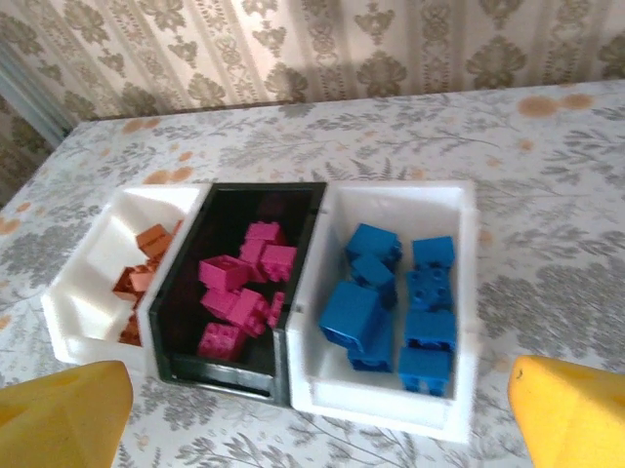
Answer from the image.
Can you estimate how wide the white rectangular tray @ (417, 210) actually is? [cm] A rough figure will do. Around 12 cm, I'd say.
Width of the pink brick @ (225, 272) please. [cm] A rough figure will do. That'd be about 4 cm.
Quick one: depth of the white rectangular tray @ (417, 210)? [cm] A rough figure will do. Looks like 32 cm.
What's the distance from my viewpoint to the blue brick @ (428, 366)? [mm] Estimated at 250 mm.
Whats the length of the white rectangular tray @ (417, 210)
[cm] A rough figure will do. About 18 cm.
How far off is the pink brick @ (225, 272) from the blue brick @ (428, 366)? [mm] approx 181 mm
